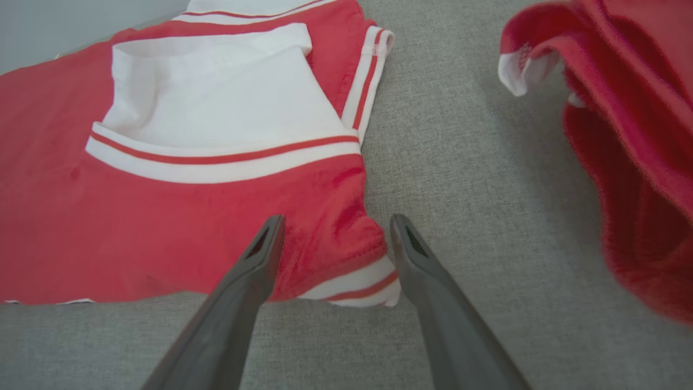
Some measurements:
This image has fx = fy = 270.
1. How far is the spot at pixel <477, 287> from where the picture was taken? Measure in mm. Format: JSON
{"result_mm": 101}
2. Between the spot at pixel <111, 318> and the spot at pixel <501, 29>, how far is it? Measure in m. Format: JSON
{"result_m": 0.257}
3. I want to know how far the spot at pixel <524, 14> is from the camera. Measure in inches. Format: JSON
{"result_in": 3.6}
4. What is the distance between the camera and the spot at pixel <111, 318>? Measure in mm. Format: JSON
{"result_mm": 123}
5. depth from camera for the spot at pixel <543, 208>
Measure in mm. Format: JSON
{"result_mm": 107}
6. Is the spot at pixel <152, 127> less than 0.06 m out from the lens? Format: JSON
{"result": false}
